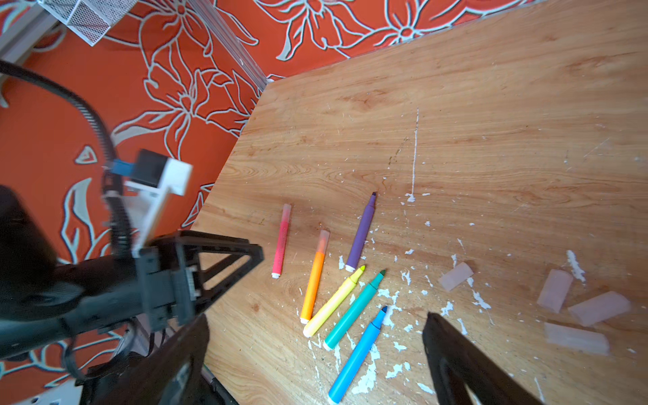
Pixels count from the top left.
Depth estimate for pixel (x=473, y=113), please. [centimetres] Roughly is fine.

About 35 cm

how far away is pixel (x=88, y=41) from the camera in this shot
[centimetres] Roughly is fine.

About 46 cm

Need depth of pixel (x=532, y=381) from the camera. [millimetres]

About 206 mm

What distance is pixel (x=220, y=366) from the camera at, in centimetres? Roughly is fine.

About 38 cm

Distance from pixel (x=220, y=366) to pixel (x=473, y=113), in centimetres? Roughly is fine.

About 56 cm

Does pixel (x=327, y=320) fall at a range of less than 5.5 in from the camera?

No

